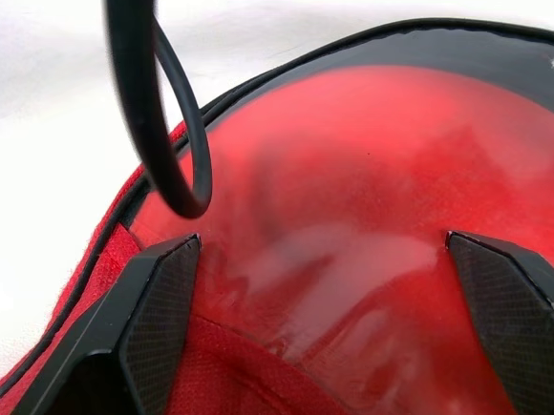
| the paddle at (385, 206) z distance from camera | 0.111 m. |
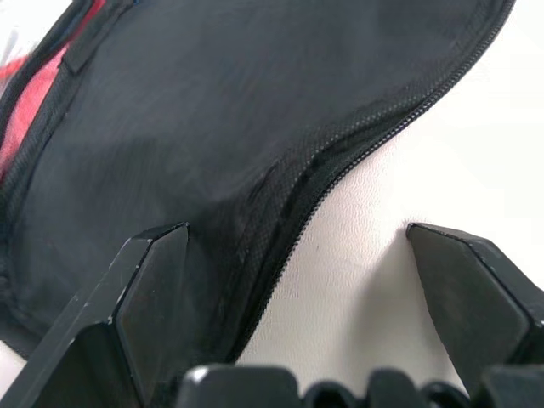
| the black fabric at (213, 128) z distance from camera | 0.123 m. |
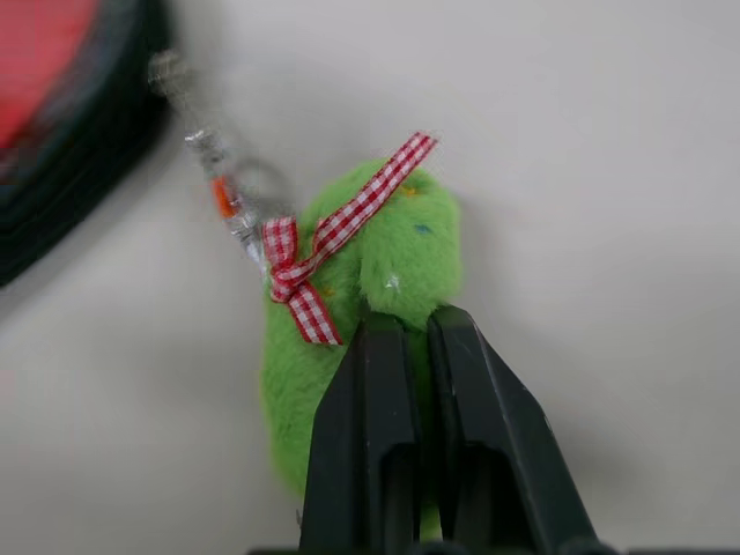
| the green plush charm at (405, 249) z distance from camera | 0.090 m. |
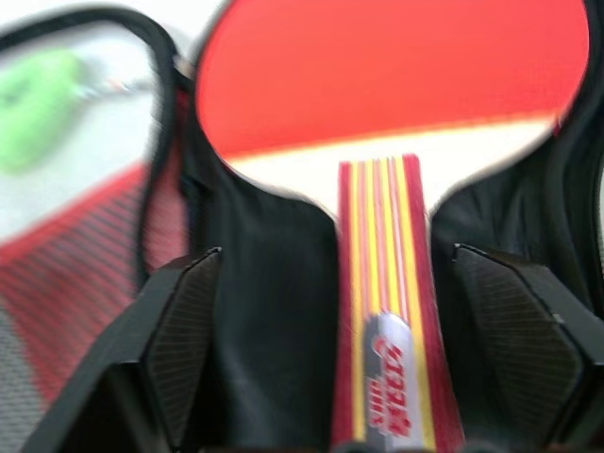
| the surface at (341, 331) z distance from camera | 0.103 m. |
